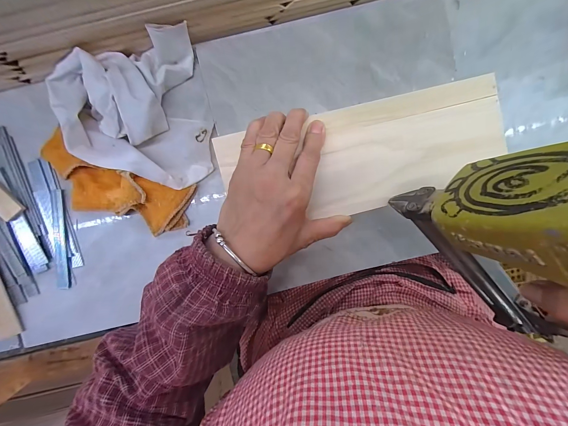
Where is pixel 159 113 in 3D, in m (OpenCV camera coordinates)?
(-0.138, -0.110, 0.279)

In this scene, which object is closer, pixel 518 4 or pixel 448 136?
pixel 448 136

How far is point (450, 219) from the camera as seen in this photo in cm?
15.6

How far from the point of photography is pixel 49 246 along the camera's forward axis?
0.296 m

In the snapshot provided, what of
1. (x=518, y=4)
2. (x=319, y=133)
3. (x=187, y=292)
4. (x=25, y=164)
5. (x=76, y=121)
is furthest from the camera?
(x=518, y=4)

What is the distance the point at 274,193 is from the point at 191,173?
0.149 metres

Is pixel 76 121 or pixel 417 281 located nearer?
pixel 76 121

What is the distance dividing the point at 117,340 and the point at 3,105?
0.993 feet

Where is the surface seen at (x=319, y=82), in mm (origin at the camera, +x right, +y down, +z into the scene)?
(41, -154, 297)

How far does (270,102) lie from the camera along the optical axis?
0.973ft

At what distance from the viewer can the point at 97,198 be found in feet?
0.934

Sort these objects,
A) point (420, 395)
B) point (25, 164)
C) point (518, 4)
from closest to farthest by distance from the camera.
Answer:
point (420, 395) → point (25, 164) → point (518, 4)

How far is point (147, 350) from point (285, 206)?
0.483 ft

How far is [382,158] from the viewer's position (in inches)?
9.66

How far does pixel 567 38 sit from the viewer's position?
0.323 m

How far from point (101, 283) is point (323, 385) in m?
0.289

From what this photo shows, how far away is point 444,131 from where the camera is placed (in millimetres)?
246

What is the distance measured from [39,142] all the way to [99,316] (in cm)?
22.4

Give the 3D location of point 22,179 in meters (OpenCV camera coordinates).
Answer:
(-0.302, -0.038, 0.290)

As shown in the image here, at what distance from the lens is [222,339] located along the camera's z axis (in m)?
0.226

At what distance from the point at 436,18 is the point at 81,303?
0.547 metres

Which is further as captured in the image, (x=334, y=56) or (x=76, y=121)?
(x=334, y=56)

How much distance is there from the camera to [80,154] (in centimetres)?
25.8
